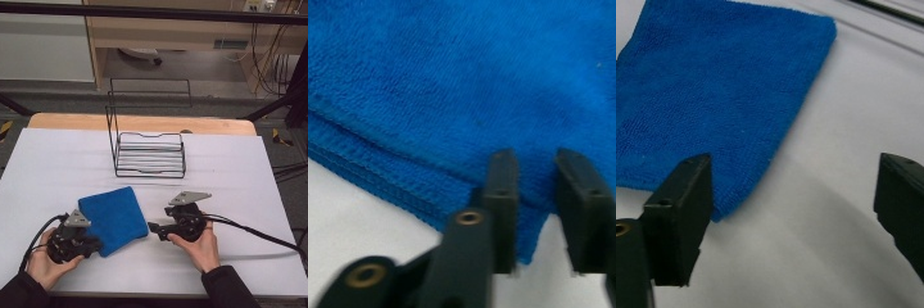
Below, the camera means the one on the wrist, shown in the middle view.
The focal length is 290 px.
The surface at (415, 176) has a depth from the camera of 9.4 centimeters.
